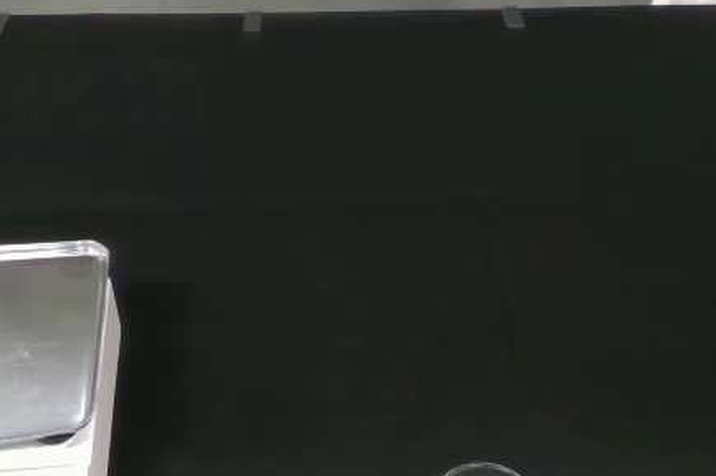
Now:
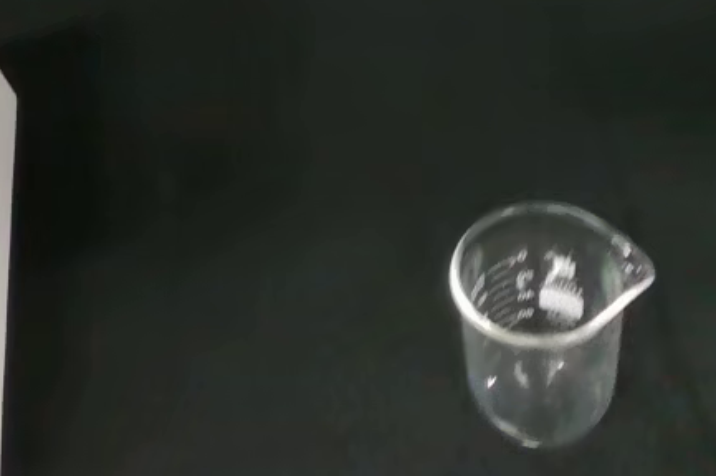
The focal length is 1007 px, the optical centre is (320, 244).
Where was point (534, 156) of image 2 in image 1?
[482, 431]
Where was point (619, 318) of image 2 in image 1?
out of view
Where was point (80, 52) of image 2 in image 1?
[166, 301]
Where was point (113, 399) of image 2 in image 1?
out of view
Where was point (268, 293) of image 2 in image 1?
out of view
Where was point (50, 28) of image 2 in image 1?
[145, 280]
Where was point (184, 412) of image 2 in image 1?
out of view
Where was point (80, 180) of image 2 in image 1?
[161, 396]
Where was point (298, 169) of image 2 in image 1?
[319, 413]
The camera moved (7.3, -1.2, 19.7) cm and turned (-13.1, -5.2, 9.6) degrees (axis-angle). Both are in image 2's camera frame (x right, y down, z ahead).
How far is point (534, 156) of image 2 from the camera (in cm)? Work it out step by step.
In image 1: (482, 431)
Lens distortion: small
Corrected for the turn = (482, 431) rotated by (13.1, 5.2, -9.6) degrees = (585, 163)
Disparity in x = 585 - 534 = 51 px
Pixels from centre = 585 - 320 = 265 px
Depth = (focal length * move right - pixels from centre * move ahead) / disparity = (1007 * 7.3 - 265 * 19.7) / 51 = (7351.1 - 5220.5) / 51 = 2130.6 / 51 = 41.8 cm
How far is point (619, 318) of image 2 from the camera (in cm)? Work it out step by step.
In image 1: out of view, so can't triangulate
Depth: about 30.1 cm
